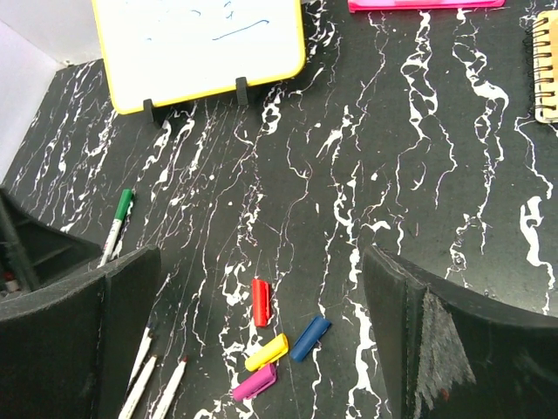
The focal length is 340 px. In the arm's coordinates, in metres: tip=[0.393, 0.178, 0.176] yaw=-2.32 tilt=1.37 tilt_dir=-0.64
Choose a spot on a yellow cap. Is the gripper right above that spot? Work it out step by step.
Yellow cap: at (277, 346)
Going straight down, the gripper lands at: (355, 310)
Error right in the image ≈ -0.066 m
Error up in the image ≈ -0.024 m
Image right, in the arm's axes = (cos(yaw), sin(yaw)) = (cos(-2.32), sin(-2.32)) = (-0.681, -0.732)
Image up, in the arm's axes = (-sin(yaw), cos(yaw)) = (0.732, -0.681)
Move = error right × image right + error up × image up = -0.066 × (-0.681, -0.732) + (-0.024) × (0.732, -0.681) = (0.027, 0.065) m
Goal = tip + move = (0.393, 0.178) + (0.027, 0.065) = (0.420, 0.243) m
Distance to move = √(0.027² + 0.065²) = 0.070 m
Lined up (within 0.02 m)? 0.070 ≥ 0.02, so no
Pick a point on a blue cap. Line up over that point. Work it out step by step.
Blue cap: at (318, 326)
Going straight down, the gripper lands at: (355, 310)
Error right in the image ≈ -0.029 m
Error up in the image ≈ -0.012 m
Image right, in the arm's axes = (cos(yaw), sin(yaw)) = (cos(-2.32), sin(-2.32)) = (-0.681, -0.732)
Image up, in the arm's axes = (-sin(yaw), cos(yaw)) = (0.732, -0.681)
Move = error right × image right + error up × image up = -0.029 × (-0.681, -0.732) + (-0.012) × (0.732, -0.681) = (0.011, 0.029) m
Goal = tip + move = (0.393, 0.178) + (0.011, 0.029) = (0.404, 0.207) m
Distance to move = √(0.011² + 0.029²) = 0.031 m
Lined up before moving (within 0.02 m)? 0.031 ≥ 0.02, so no
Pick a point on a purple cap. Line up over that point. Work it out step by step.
Purple cap: at (260, 380)
Going straight down, the gripper lands at: (355, 310)
Error right in the image ≈ -0.082 m
Error up in the image ≈ -0.049 m
Image right, in the arm's axes = (cos(yaw), sin(yaw)) = (cos(-2.32), sin(-2.32)) = (-0.681, -0.732)
Image up, in the arm's axes = (-sin(yaw), cos(yaw)) = (0.732, -0.681)
Move = error right × image right + error up × image up = -0.082 × (-0.681, -0.732) + (-0.049) × (0.732, -0.681) = (0.020, 0.093) m
Goal = tip + move = (0.393, 0.178) + (0.020, 0.093) = (0.413, 0.271) m
Distance to move = √(0.020² + 0.093²) = 0.095 m
Lined up before moving (within 0.02 m)? 0.095 ≥ 0.02, so no
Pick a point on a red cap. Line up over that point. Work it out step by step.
Red cap: at (260, 287)
Going straight down, the gripper lands at: (355, 310)
Error right in the image ≈ -0.082 m
Error up in the image ≈ 0.026 m
Image right, in the arm's axes = (cos(yaw), sin(yaw)) = (cos(-2.32), sin(-2.32)) = (-0.681, -0.732)
Image up, in the arm's axes = (-sin(yaw), cos(yaw)) = (0.732, -0.681)
Move = error right × image right + error up × image up = -0.082 × (-0.681, -0.732) + 0.026 × (0.732, -0.681) = (0.075, 0.042) m
Goal = tip + move = (0.393, 0.178) + (0.075, 0.042) = (0.468, 0.220) m
Distance to move = √(0.075² + 0.042²) = 0.086 m
Lined up before moving (within 0.02 m)? 0.086 ≥ 0.02, so no
